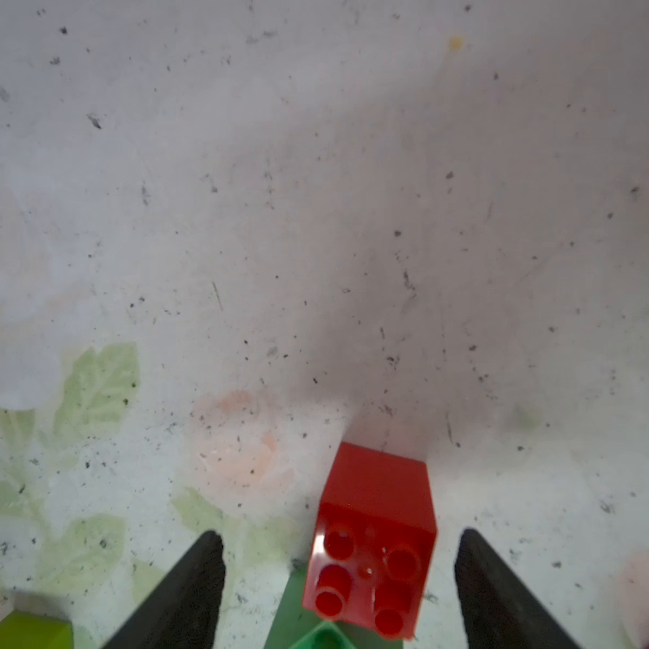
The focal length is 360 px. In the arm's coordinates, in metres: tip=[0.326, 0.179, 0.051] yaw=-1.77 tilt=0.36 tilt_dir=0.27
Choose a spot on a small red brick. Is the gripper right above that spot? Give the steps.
Small red brick: at (371, 507)
Going straight down, the gripper lands at: (342, 543)
Offset right in the image ~ 0.007 m
Offset up in the image ~ 0.007 m
Image right, in the arm's axes = (cos(yaw), sin(yaw)) = (cos(-1.77), sin(-1.77)) = (-0.198, -0.980)
Image up, in the arm's axes = (-sin(yaw), cos(yaw)) = (0.980, -0.198)
Move = offset right * image right + offset up * image up = 0.007 * (-0.198, -0.980) + 0.007 * (0.980, -0.198) = (0.005, -0.008) m
Target = tip + move = (0.326, 0.179) + (0.005, -0.008) = (0.331, 0.171) m
Distance to move = sqrt(0.005**2 + (-0.008)**2) = 0.009 m
Lined up (within 0.02 m)? 0.009 < 0.02, so yes
